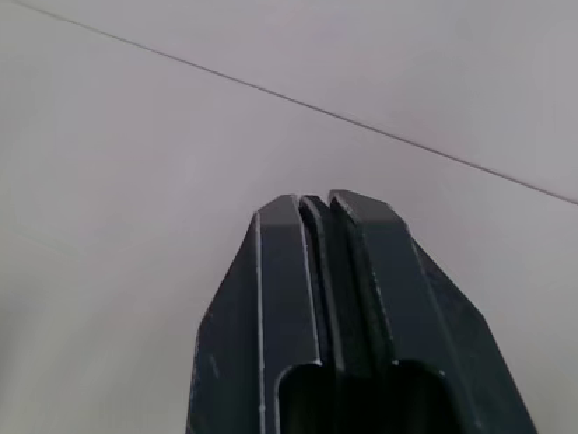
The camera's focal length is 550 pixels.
Depth reading at point (20, 0)? Use a full sentence. -> From where the picture was taken, point (20, 0) is about 26.8 cm away.
If you measured straight from point (325, 98) to point (7, 387) with a ruler, what would you get? Use a full sentence. -> The vector from point (325, 98) to point (7, 387) has a length of 14.4 cm.
Tell me the distance between the camera and point (7, 387). Tell me briefly. -> In camera coordinates, point (7, 387) has a depth of 14.2 cm.
